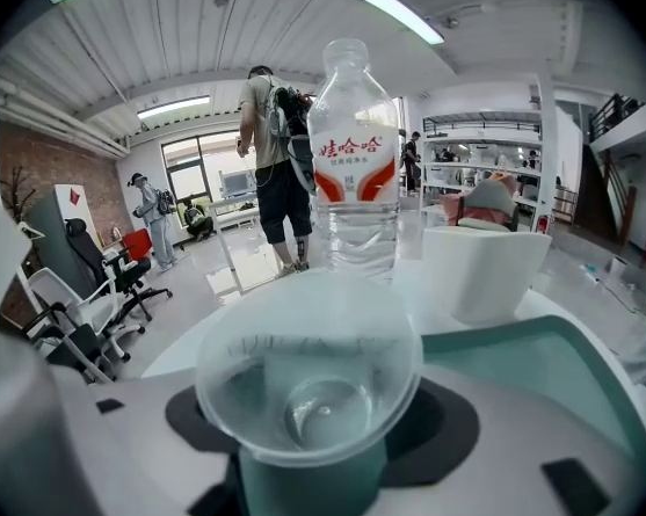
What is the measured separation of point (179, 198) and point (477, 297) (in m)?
5.345

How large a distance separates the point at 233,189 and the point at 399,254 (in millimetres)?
1949

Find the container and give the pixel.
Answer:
(484, 270)

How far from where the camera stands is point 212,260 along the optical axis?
7.811 feet

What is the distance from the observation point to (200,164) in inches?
141.95

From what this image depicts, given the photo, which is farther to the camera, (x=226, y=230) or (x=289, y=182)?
(x=226, y=230)

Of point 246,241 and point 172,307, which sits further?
point 246,241

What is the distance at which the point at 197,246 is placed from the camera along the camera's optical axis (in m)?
3.281

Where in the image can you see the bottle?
[355,167]

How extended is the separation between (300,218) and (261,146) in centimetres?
62.3

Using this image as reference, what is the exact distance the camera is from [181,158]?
130.21 inches

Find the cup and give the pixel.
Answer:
(307, 370)

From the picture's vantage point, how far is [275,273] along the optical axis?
1.806 m

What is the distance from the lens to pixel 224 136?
12.067 ft

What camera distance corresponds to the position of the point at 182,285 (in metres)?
1.714

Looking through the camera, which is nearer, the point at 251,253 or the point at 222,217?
the point at 222,217

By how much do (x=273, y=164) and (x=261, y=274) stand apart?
111.8 cm

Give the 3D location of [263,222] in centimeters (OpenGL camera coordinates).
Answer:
(-46.9, 29.1, -133.7)

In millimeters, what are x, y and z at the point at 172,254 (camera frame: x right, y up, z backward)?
(-2601, 100, -2439)

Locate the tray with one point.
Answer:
[541, 365]

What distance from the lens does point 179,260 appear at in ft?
8.644
